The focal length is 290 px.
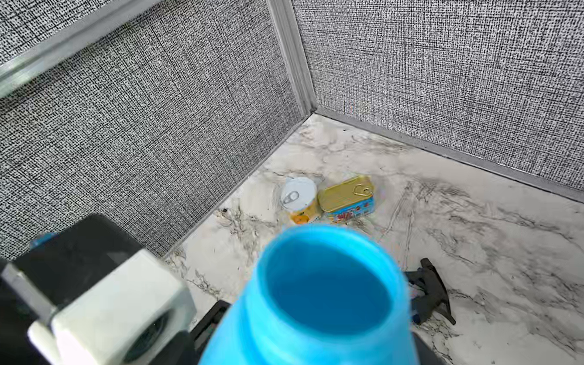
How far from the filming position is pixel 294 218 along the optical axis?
21.61 inches

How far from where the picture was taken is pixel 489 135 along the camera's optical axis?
1.727ft

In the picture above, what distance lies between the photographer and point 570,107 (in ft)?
1.360

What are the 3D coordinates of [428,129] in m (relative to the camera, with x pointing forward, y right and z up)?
(0.612, 0.288, 0.105)

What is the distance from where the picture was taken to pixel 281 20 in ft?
2.257

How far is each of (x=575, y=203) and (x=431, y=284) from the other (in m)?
0.270

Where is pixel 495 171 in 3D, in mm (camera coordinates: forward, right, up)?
(532, 376, 18)

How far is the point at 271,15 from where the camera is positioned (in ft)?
2.262

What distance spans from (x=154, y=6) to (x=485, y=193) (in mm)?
663

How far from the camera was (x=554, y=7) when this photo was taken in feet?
1.190

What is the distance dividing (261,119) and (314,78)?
0.563ft

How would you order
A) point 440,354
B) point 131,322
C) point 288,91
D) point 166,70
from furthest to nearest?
point 288,91, point 166,70, point 440,354, point 131,322

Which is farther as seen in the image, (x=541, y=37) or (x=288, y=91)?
(x=288, y=91)

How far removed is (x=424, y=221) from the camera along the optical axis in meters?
0.513

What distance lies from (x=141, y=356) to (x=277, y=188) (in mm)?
595

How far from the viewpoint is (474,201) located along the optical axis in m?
0.509

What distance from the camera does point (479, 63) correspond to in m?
0.467

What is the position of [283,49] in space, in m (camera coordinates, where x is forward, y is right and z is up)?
(0.737, -0.021, 0.311)

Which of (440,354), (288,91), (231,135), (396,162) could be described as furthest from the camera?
(288,91)

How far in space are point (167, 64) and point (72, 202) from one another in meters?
0.295

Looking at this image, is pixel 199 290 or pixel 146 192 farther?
pixel 146 192

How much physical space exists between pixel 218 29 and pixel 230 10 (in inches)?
1.80

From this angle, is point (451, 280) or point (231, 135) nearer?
point (451, 280)
